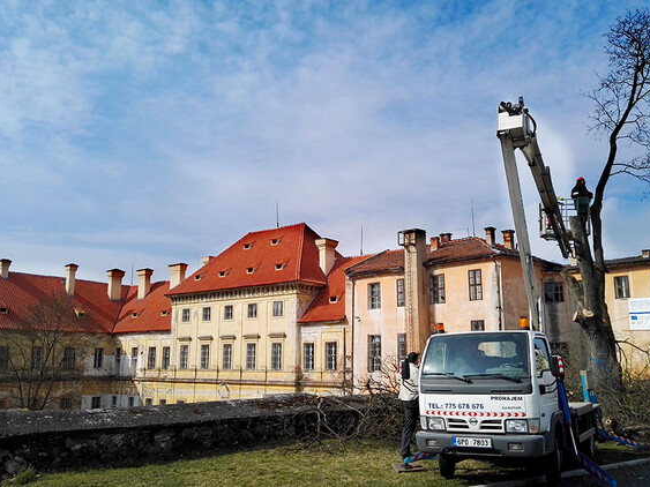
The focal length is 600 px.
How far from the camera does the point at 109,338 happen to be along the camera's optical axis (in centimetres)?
5588

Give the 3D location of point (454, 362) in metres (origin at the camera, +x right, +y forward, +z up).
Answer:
(1.97, 9.17, -1.82)

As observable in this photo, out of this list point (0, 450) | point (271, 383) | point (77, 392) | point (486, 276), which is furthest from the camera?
point (77, 392)

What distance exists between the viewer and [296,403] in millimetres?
12063

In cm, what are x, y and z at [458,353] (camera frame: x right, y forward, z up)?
(205, 924, -169)

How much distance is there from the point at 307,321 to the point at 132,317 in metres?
22.6

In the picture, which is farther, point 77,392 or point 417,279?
point 77,392

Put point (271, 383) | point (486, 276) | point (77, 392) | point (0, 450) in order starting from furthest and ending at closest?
point (77, 392) → point (271, 383) → point (486, 276) → point (0, 450)

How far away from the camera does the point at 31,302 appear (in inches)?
2028

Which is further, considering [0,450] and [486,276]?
[486,276]

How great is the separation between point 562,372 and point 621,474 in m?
2.09

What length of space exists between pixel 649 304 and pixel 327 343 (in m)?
19.6

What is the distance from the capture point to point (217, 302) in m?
48.5

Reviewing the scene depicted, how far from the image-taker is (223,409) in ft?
35.4

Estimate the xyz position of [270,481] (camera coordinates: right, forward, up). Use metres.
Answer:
(-0.75, 8.34, -3.30)

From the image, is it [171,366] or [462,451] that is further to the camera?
[171,366]

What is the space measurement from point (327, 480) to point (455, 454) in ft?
6.07

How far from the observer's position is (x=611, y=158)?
1844cm

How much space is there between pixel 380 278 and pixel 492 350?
29389 mm

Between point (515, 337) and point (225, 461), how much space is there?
16.1 ft

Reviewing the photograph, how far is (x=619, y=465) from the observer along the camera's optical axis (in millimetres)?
10224

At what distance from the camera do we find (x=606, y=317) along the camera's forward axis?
17.2 m

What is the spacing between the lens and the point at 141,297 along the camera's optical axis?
59691 mm
